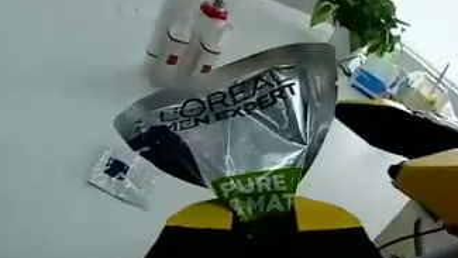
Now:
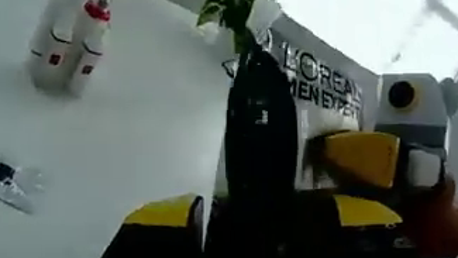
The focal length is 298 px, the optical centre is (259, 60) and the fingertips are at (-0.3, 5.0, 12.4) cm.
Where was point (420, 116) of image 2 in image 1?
out of view
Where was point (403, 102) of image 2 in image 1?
out of view
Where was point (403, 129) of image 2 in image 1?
out of view
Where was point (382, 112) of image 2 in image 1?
out of view
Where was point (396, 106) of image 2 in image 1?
out of view
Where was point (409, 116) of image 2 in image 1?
out of view
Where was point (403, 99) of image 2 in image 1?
out of view
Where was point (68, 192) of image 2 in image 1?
[183, 189]
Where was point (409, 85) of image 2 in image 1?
out of view
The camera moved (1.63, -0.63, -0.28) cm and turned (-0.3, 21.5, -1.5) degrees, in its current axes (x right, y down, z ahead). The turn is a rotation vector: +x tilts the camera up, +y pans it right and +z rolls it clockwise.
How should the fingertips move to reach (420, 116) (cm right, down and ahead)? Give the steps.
In image 1: out of view, so can't triangulate
Depth by eye ≈ 19.8 cm
Right of the camera ≈ 12.1 cm
Down from the camera ≈ 4.2 cm
Offset = (right, down, depth) - fingertips = (12.1, 4.2, 19.8) - (-0.3, 5.0, 12.4) = (12.4, -0.8, 7.4) cm
Between the fingers? no
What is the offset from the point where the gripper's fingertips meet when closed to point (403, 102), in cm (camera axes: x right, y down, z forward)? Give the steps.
In image 1: out of view, so can't triangulate
Depth by eye ≈ 20.9 cm
Right of the camera ≈ 11.1 cm
Down from the camera ≈ 3.2 cm
Offset = (right, down, depth) - fingertips = (11.1, 3.2, 20.9) - (-0.3, 5.0, 12.4) = (11.4, -1.8, 8.5) cm
Between the fingers? no
